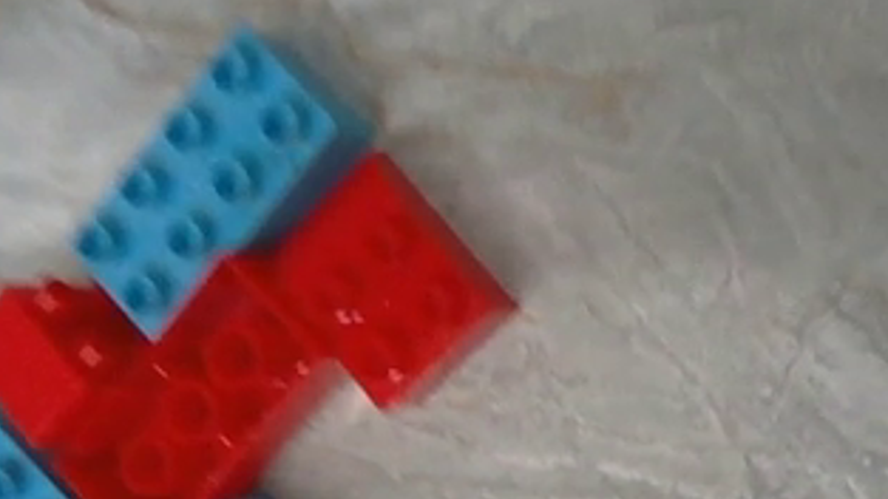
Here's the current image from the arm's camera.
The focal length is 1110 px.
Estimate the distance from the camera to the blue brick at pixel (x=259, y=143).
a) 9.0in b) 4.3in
a) 9.0in
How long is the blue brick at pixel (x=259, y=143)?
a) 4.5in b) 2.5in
b) 2.5in
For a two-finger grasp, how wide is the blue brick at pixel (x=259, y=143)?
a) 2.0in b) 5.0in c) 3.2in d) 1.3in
d) 1.3in
